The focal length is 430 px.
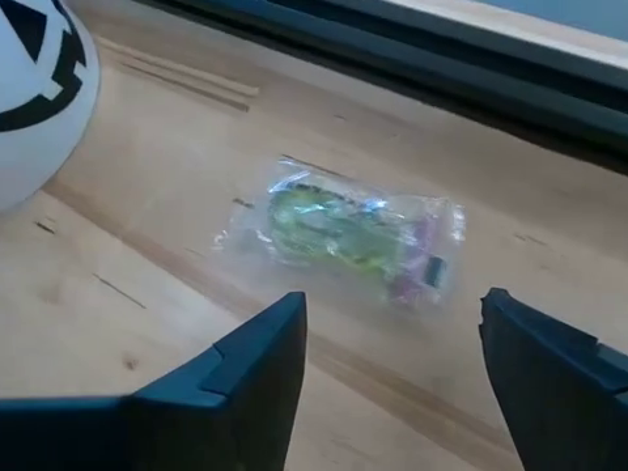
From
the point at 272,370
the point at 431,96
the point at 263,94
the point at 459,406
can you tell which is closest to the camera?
the point at 272,370

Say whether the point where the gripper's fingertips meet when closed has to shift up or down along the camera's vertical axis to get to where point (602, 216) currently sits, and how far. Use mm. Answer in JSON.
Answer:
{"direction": "up", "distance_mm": 24}

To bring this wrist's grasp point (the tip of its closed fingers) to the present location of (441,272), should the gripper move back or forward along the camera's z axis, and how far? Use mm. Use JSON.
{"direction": "forward", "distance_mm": 23}

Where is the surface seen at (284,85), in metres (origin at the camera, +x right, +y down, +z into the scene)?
(-0.011, -0.059, 0.169)

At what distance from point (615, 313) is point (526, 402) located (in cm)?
5.8

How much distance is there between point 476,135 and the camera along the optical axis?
138mm

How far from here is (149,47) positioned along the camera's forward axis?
19.8 cm

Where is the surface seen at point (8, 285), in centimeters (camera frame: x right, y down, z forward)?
(-12.5, 2.1, 18.8)

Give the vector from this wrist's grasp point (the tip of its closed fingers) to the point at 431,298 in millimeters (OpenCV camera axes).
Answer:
(15, 1, 23)

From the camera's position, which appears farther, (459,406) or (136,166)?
(136,166)

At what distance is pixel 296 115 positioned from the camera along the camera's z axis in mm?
164

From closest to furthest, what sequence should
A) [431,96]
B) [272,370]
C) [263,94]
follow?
1. [272,370]
2. [431,96]
3. [263,94]

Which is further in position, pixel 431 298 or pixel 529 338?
pixel 431 298

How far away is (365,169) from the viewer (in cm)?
14.8

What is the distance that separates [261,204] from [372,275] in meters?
0.050

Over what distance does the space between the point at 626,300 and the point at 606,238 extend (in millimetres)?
19

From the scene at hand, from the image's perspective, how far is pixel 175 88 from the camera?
187 mm

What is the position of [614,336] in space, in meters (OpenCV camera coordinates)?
(0.084, 0.029, 0.111)

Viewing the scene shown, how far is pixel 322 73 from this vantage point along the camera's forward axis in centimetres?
16.4

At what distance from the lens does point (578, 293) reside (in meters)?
0.116

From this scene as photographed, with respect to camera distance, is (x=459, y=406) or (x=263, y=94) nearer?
(x=459, y=406)

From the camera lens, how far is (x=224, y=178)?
0.167 meters

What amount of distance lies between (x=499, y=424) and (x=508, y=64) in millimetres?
109

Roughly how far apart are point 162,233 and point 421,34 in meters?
0.120

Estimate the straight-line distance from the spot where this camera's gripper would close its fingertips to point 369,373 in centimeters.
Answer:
3.4

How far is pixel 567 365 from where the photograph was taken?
6.4 cm

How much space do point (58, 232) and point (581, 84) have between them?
20.2cm
